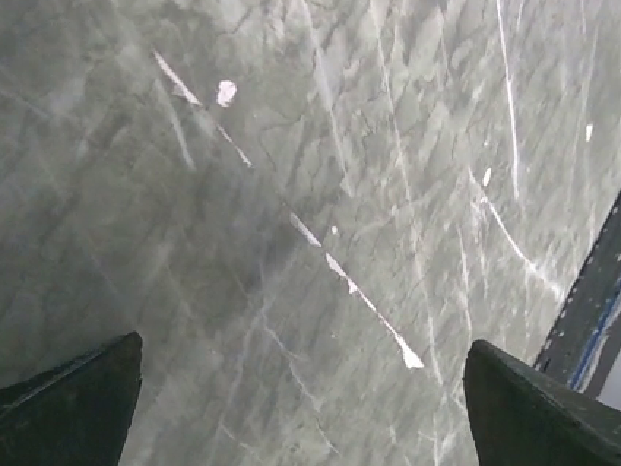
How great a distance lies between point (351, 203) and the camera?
201 millimetres

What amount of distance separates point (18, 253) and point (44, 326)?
0.02 meters

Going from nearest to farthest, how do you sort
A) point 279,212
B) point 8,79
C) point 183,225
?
point 8,79 < point 183,225 < point 279,212

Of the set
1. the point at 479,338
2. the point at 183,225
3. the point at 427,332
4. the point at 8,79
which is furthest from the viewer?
the point at 479,338

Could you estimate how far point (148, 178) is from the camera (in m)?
0.15

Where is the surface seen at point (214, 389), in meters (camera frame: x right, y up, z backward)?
(-0.030, -0.048, -0.173)

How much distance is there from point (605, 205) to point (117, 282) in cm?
32.2

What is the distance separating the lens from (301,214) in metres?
0.19

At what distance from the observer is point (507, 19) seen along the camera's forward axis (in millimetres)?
248

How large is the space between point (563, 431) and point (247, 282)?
10.9cm

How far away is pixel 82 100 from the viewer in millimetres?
134

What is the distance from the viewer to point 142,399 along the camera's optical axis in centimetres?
15.6

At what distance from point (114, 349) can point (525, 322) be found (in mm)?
245

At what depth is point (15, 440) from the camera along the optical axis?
9.1 centimetres

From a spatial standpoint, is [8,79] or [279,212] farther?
[279,212]

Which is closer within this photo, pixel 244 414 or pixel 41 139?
pixel 41 139

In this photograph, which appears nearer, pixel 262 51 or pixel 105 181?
pixel 105 181

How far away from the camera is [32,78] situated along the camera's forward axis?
4.97 inches

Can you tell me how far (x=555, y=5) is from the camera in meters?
0.27

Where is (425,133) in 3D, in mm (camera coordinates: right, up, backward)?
(44, 38, -223)

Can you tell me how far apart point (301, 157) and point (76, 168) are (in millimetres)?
70

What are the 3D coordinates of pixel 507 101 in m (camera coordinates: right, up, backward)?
(0.088, 0.058, -0.259)
